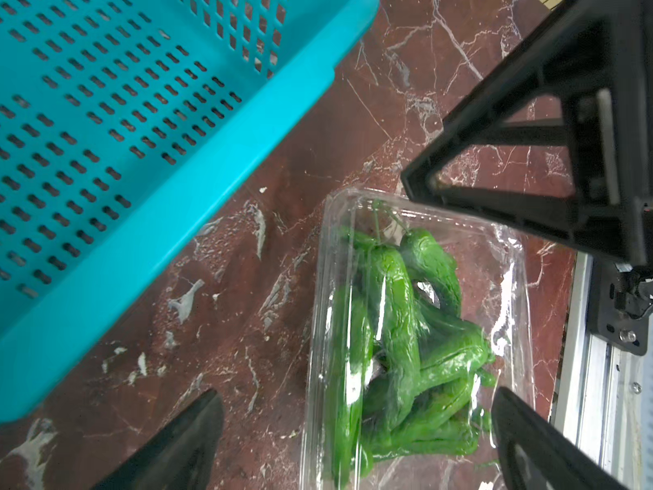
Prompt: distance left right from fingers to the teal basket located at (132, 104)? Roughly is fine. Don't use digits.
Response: Left fifteen centimetres.

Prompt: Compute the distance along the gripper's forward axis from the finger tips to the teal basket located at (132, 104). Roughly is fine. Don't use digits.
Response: Fourteen centimetres.

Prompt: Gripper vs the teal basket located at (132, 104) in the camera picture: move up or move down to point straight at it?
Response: Up.

